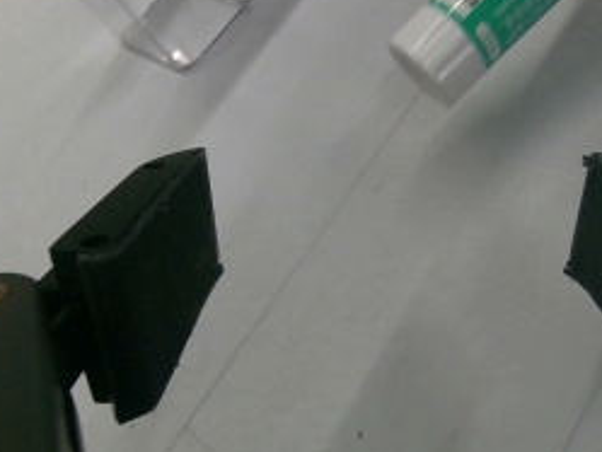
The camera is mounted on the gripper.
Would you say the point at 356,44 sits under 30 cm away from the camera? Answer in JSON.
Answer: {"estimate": true}
